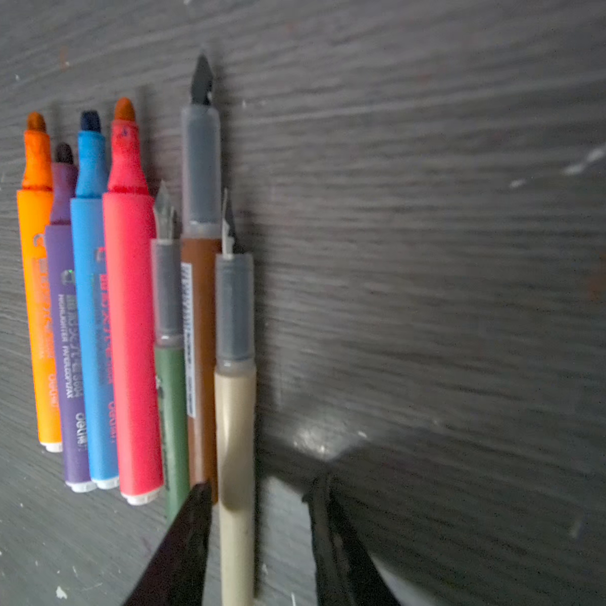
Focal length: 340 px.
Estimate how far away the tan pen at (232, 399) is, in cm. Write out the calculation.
True size ~ 1.1 cm
Edges: (215, 399), (255, 399)
Apparent size = 255 - 215 = 40 px
Distance = focal length * true size / apparent size = 340 * 1.1 / 40 = 9.4 cm
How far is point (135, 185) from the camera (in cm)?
10.1
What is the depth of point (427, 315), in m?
0.08
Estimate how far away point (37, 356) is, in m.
0.13
